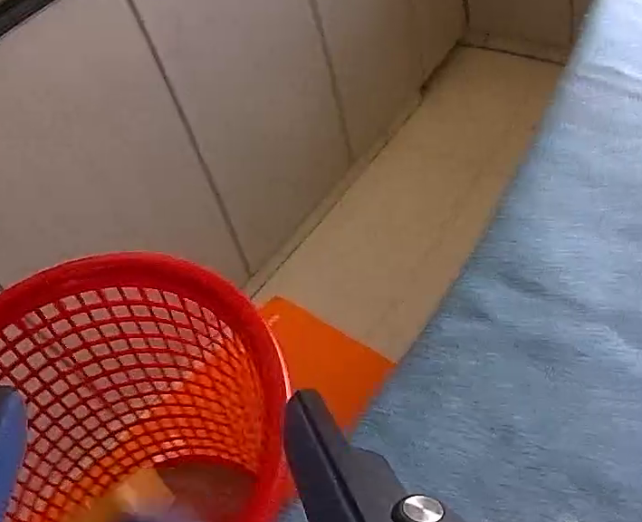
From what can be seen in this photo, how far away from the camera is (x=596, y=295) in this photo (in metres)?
0.20

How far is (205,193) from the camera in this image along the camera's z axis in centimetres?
93.8

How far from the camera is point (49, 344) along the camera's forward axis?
0.27 metres

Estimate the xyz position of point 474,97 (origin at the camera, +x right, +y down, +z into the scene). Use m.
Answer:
(0.455, -0.446, 1.495)

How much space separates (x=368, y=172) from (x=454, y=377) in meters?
1.20

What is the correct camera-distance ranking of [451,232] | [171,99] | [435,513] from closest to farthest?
[435,513] < [171,99] < [451,232]

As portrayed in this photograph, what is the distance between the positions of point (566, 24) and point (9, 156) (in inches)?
59.51

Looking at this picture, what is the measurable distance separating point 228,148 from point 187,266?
73.3 centimetres

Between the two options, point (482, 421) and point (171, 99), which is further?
point (171, 99)

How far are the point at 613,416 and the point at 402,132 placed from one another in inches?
52.56

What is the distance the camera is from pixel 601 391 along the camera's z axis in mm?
178

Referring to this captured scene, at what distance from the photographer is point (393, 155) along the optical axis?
1393 millimetres

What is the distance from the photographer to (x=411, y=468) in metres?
0.17

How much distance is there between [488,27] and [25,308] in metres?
1.69

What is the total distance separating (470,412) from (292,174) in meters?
0.98

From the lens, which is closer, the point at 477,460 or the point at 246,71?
the point at 477,460

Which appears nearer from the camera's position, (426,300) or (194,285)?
(194,285)

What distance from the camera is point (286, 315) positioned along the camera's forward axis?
1.478ft

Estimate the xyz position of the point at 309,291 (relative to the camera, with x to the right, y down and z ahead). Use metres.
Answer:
(-0.024, 0.062, 1.149)

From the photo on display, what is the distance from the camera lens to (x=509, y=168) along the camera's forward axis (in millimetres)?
1302

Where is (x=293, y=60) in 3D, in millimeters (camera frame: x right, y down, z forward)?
(-38, -379, 1014)

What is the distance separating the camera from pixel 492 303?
21.0 centimetres

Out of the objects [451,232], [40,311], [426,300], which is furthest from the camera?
[451,232]
